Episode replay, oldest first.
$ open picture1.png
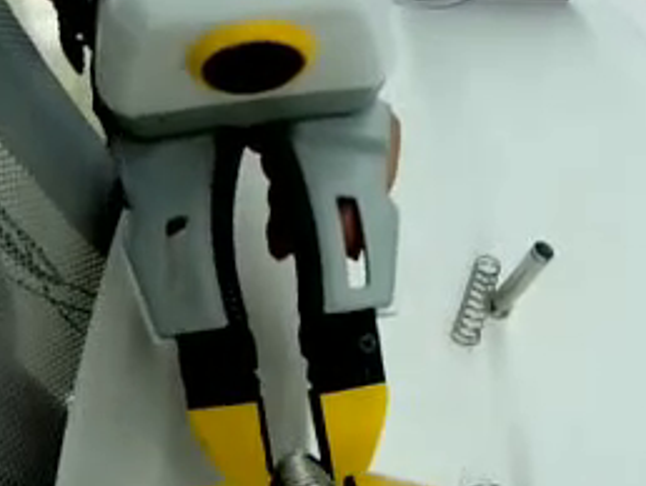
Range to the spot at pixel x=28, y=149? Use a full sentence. The spot at pixel x=28, y=149 has a depth from the camera of 242 mm.
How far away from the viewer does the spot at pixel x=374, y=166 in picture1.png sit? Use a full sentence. Seen from the camera, the spot at pixel x=374, y=166 in picture1.png lies at a depth of 153 mm.
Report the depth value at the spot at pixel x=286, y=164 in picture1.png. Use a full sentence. The depth of the spot at pixel x=286, y=164 in picture1.png is 151 mm.
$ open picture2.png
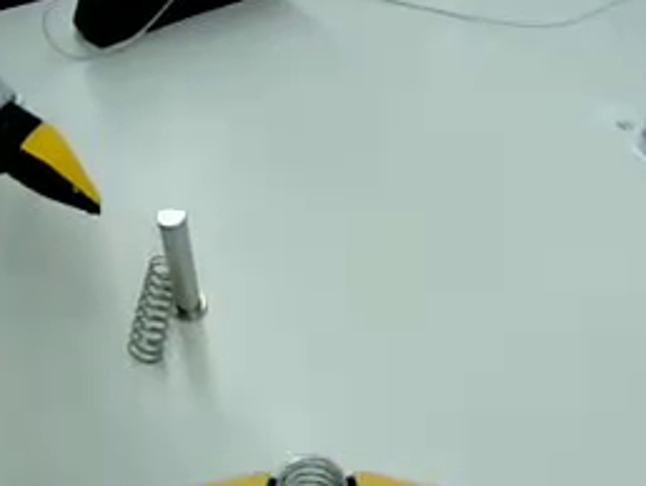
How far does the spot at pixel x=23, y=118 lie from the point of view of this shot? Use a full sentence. From where the picture was taken, the spot at pixel x=23, y=118 is about 209 mm away.
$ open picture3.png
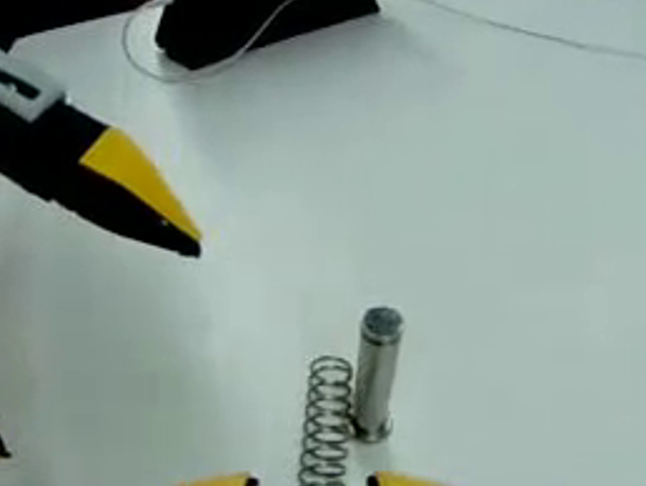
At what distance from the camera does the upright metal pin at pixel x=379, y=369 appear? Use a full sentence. By my estimate, the upright metal pin at pixel x=379, y=369 is 143 mm from the camera.
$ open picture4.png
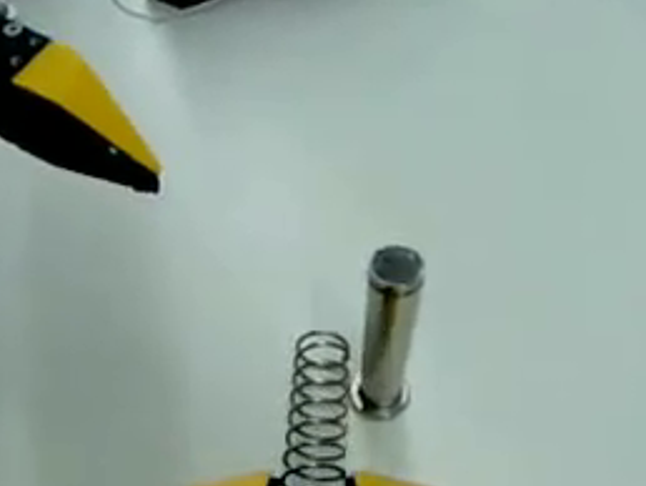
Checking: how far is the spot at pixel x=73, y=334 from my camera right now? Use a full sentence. The camera sees the spot at pixel x=73, y=334 at a depth of 161 mm.
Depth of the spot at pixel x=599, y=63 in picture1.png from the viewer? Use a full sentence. In camera coordinates, the spot at pixel x=599, y=63 in picture1.png has a depth of 455 mm.
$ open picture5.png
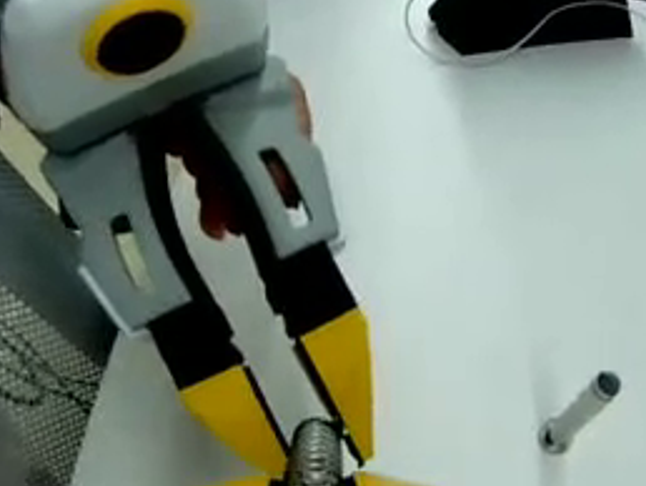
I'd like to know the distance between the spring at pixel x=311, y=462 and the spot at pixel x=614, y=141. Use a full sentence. The distance of the spring at pixel x=311, y=462 from the spot at pixel x=614, y=141 is about 335 mm.
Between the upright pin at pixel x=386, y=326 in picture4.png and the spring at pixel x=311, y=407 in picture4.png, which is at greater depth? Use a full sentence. Comparing the upright pin at pixel x=386, y=326 in picture4.png with the spring at pixel x=311, y=407 in picture4.png, the object at greater depth is the spring.
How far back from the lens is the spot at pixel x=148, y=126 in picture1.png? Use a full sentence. The estimated depth of the spot at pixel x=148, y=126 in picture1.png from the camera is 137 mm.
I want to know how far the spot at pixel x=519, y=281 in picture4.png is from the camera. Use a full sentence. Relative to the camera, the spot at pixel x=519, y=281 in picture4.png sits at a depth of 173 mm.
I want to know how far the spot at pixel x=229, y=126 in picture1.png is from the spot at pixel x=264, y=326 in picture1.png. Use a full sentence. The spot at pixel x=229, y=126 in picture1.png and the spot at pixel x=264, y=326 in picture1.png are 133 mm apart.
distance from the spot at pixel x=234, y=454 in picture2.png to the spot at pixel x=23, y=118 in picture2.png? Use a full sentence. The direct distance between the spot at pixel x=234, y=454 in picture2.png and the spot at pixel x=23, y=118 in picture2.png works out to 173 mm.
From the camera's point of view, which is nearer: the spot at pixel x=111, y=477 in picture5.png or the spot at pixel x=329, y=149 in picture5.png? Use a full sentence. Of the spot at pixel x=329, y=149 in picture5.png and the spot at pixel x=111, y=477 in picture5.png, the one nearer the lens is the spot at pixel x=111, y=477 in picture5.png.
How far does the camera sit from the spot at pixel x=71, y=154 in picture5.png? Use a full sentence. Relative to the camera, the spot at pixel x=71, y=154 in picture5.png sits at a depth of 149 mm.
